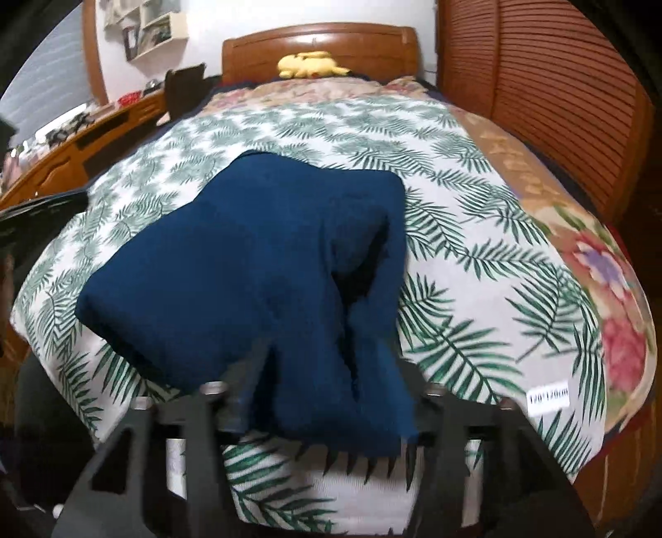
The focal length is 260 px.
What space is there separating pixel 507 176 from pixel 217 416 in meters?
0.485

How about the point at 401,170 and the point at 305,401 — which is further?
the point at 401,170

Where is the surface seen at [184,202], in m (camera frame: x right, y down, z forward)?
(-0.241, -0.125, 0.380)

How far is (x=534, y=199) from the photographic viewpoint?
280 millimetres

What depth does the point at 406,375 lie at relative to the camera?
0.275 feet

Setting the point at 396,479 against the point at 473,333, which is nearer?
the point at 396,479

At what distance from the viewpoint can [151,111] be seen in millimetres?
1275

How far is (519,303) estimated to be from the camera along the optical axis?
0.550ft

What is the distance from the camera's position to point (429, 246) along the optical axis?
0.836ft

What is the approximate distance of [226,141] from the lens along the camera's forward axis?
0.602m

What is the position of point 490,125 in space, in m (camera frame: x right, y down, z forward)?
(0.422, -0.377, 0.457)

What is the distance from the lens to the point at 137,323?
0.378ft

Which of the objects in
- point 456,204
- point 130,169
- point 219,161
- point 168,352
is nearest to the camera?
point 168,352

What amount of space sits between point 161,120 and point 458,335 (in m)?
2.061

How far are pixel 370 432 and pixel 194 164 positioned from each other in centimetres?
62.2

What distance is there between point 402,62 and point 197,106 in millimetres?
1455

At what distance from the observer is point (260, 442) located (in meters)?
0.123
